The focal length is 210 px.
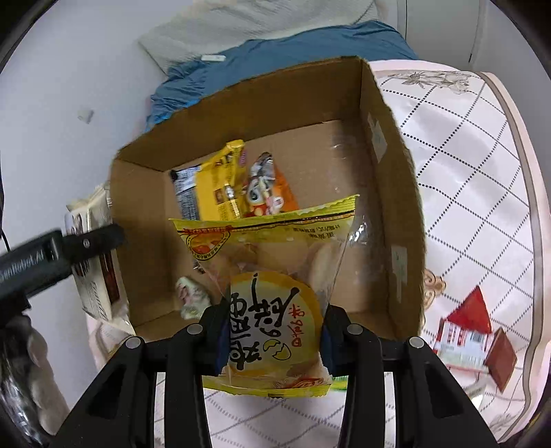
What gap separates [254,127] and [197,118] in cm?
6.7

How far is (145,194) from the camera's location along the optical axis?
0.263 metres

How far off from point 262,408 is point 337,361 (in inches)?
8.61

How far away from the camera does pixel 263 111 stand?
194 mm

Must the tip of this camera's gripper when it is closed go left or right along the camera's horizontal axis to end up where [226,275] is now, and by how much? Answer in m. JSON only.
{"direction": "left", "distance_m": 0.024}

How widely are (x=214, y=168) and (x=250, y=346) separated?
0.675ft

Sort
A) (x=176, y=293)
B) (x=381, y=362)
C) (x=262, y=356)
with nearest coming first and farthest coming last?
(x=381, y=362) < (x=262, y=356) < (x=176, y=293)

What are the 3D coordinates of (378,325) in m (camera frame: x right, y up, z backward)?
(0.108, -0.097, -0.189)

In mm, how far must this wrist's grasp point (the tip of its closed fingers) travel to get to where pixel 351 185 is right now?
148

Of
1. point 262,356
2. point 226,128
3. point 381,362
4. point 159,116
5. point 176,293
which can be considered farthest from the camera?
point 159,116

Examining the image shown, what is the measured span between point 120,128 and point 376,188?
1.134 meters

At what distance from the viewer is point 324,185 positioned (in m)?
0.225

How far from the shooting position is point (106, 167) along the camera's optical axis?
693mm

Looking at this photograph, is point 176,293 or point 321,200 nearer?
point 321,200

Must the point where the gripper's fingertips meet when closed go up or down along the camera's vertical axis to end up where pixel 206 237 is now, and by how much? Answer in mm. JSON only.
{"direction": "up", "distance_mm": 34}

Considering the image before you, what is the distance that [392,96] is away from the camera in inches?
7.76

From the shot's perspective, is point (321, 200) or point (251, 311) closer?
point (251, 311)

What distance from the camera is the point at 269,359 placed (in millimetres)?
89

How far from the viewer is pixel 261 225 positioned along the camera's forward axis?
92 mm

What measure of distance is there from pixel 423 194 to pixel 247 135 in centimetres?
22.5

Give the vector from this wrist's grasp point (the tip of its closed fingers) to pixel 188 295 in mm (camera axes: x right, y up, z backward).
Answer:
(-112, -44, -119)

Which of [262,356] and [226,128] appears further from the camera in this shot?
[226,128]

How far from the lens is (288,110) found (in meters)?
0.197

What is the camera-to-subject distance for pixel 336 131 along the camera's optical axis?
21.9cm

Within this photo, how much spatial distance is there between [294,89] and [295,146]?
0.255 feet

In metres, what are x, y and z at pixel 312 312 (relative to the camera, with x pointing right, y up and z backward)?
(0.016, -0.035, -0.088)

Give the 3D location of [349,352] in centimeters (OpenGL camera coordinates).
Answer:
(2.8, -4.5, -6.7)
